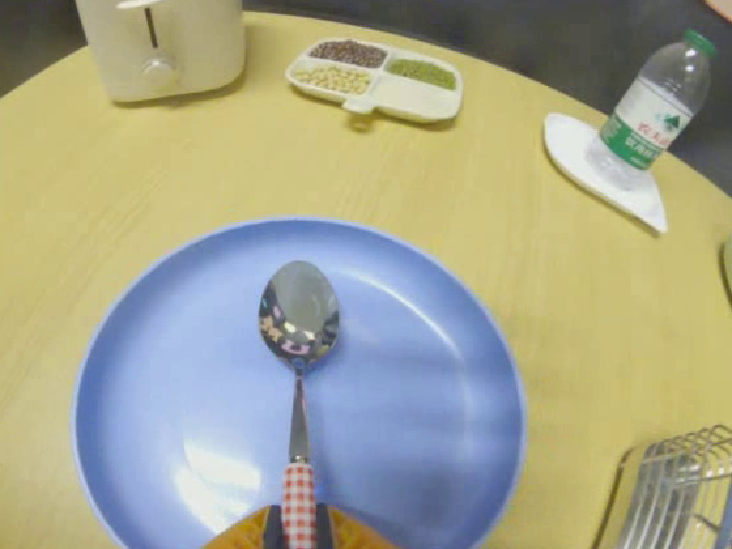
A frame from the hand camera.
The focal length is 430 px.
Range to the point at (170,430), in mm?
172 mm, roughly.

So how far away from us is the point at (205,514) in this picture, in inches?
That's 6.0 in.

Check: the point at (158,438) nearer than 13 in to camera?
Yep

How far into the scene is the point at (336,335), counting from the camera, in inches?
The depth is 8.1 in.

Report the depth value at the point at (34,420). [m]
Somewhere near 0.165 m.

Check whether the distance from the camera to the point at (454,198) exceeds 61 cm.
Nope

